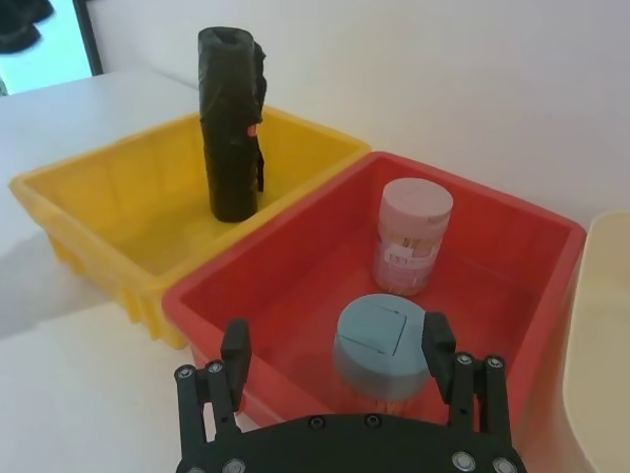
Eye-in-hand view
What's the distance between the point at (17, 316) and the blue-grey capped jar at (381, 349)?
0.268 m

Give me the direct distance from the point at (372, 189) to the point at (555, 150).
0.164 m

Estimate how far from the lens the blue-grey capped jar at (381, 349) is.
0.187 m

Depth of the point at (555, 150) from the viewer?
0.359 m

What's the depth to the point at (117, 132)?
0.531 m

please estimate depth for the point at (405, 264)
0.300 m

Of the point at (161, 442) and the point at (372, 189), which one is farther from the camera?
The point at (372, 189)

